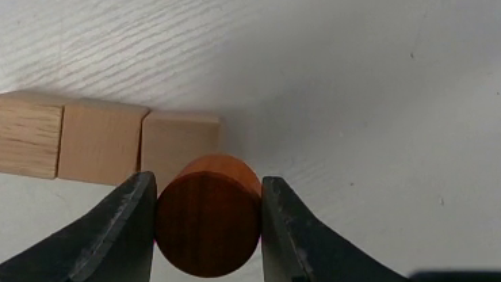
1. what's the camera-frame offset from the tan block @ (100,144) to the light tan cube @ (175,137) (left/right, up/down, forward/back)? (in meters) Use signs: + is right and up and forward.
(0.029, 0.003, 0.000)
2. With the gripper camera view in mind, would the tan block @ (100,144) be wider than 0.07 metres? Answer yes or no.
no
